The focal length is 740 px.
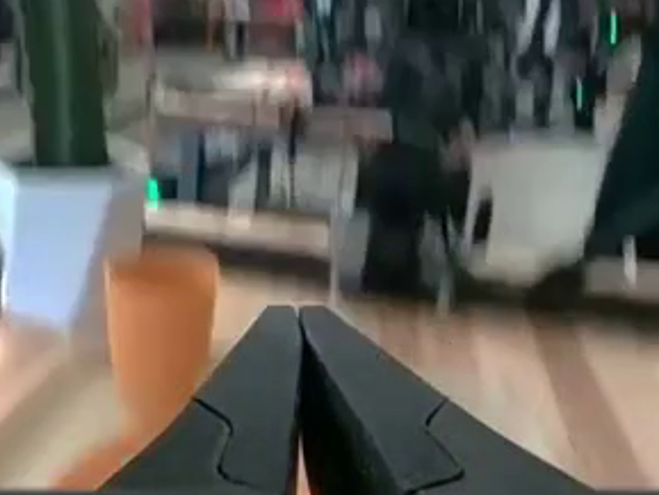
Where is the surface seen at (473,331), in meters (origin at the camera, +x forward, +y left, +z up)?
(0.723, -0.132, -0.079)

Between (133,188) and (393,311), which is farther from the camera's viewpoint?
(393,311)

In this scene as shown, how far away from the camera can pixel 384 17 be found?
585 mm

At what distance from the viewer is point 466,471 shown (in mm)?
63

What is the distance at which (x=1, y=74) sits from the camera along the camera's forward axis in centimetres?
569.4

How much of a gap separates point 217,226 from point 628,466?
511 millimetres

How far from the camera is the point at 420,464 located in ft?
0.211

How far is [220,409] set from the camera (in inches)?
2.81

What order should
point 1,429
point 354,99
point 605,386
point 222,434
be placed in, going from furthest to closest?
point 605,386 → point 354,99 → point 1,429 → point 222,434

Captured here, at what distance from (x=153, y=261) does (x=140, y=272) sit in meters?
0.013

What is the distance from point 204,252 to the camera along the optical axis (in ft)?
2.668

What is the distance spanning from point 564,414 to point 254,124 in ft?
4.291

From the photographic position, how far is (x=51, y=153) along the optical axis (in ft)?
1.951

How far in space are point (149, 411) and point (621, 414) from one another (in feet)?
1.202

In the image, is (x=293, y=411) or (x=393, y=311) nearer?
(x=293, y=411)

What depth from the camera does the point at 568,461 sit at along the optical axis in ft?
1.767

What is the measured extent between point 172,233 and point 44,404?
0.360 metres

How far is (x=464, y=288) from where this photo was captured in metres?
0.778

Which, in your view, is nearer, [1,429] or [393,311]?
[1,429]

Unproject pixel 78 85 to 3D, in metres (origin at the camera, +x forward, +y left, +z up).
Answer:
(0.585, 0.208, 0.134)

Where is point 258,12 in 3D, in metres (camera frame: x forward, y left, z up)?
(5.024, 0.499, 1.626)

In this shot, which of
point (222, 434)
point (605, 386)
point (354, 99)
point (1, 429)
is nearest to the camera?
point (222, 434)

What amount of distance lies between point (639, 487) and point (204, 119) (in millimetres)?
1444
